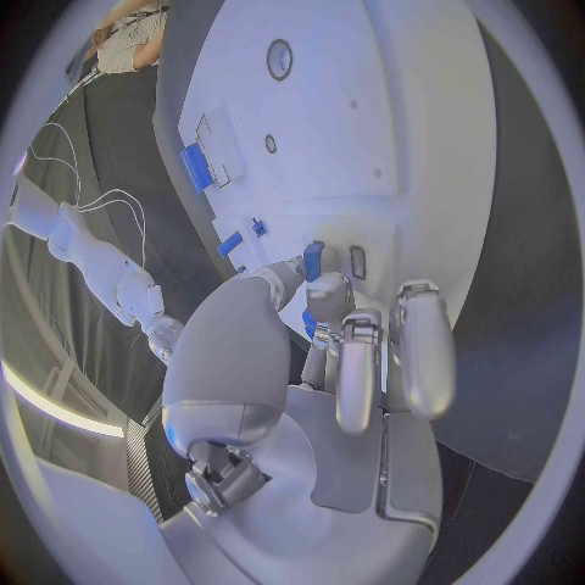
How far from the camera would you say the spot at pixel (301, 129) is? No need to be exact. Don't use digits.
Eight centimetres
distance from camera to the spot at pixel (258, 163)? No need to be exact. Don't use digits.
Thirteen centimetres
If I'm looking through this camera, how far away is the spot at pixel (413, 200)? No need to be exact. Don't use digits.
Seven centimetres
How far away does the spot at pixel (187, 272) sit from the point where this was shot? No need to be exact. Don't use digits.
Ninety-nine centimetres
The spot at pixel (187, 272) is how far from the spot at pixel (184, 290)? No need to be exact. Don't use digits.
Eleven centimetres
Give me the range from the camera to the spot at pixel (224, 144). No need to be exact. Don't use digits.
Thirteen centimetres
